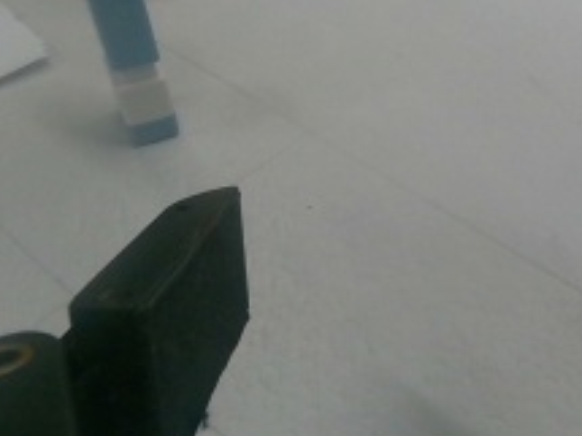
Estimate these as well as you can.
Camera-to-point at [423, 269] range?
~16.7 cm
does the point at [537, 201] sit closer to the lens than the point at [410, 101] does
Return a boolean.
true
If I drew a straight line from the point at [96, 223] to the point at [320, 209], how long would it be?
~6.6 cm
